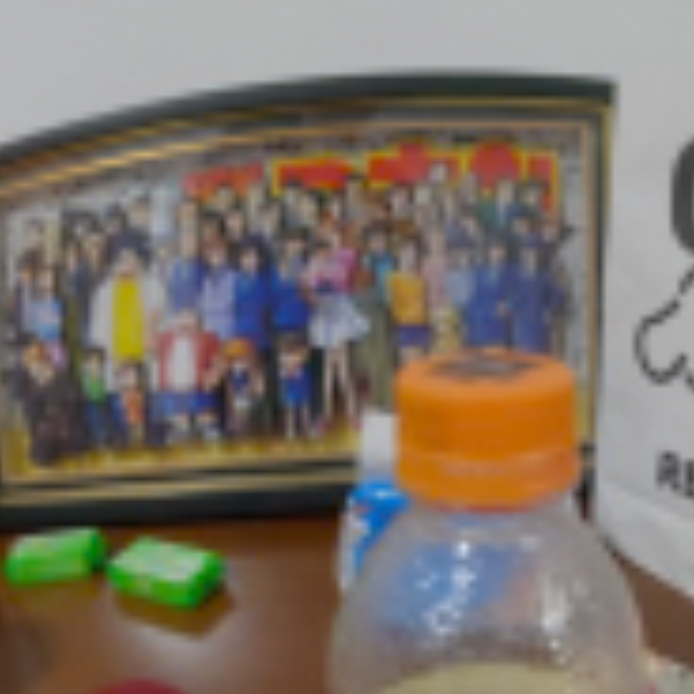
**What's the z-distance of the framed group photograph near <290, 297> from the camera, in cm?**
53.2

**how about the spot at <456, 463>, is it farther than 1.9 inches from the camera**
yes

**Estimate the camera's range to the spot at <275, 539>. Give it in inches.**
19.8

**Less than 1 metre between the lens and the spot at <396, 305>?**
yes

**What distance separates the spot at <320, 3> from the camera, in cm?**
55.5

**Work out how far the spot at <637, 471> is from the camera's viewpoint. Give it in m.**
0.392

